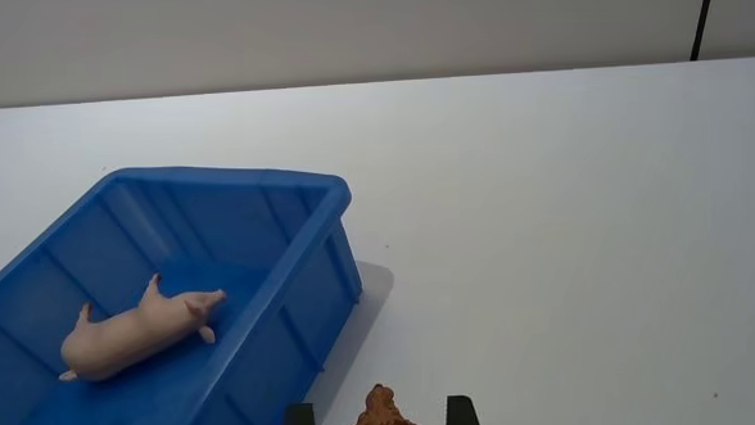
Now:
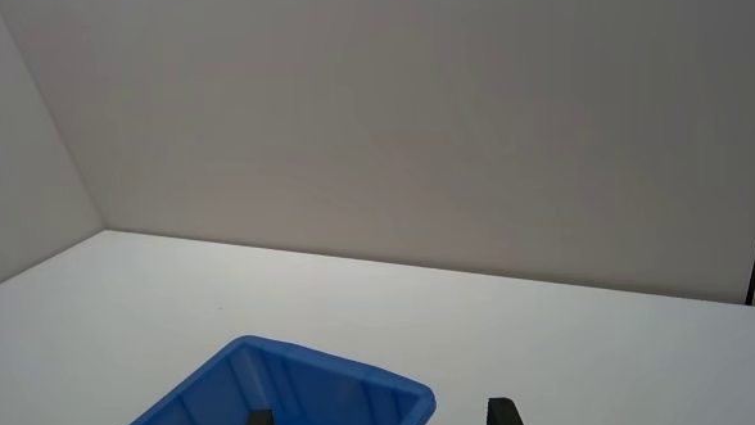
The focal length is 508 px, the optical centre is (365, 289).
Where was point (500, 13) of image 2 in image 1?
out of view
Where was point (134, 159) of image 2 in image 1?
out of view
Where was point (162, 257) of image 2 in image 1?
[31, 130]
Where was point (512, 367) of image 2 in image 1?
[442, 167]
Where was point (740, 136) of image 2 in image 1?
out of view
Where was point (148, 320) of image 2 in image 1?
[23, 197]
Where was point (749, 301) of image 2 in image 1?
[694, 55]
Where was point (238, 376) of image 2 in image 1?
[121, 221]
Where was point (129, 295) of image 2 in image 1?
out of view
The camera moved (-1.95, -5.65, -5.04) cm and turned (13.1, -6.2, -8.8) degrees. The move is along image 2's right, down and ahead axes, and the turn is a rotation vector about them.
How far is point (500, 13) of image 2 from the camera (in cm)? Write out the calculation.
In image 1: out of view, so can't triangulate
Depth ≈ 40.6 cm
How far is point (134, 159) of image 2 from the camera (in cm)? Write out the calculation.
In image 1: out of view, so can't triangulate
Depth ≈ 78.9 cm
